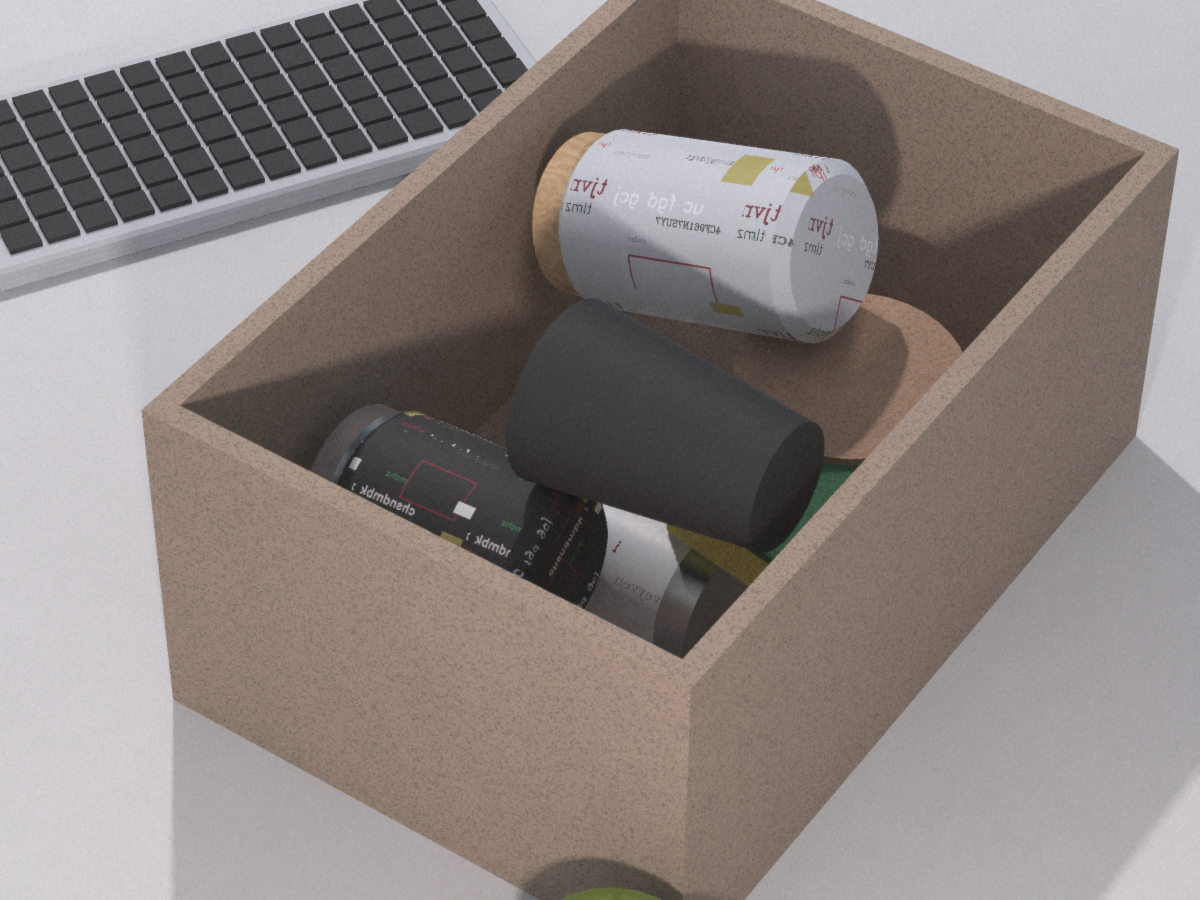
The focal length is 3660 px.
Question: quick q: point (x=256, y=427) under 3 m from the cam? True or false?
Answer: True

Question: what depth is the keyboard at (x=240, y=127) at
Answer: ~1.81 m

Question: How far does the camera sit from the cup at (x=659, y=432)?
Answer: ~1.43 m

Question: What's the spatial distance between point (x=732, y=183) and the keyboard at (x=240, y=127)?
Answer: ~0.37 m

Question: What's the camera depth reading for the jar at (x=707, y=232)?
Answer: ~1.53 m

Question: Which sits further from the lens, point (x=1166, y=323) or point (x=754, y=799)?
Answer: Point (x=1166, y=323)

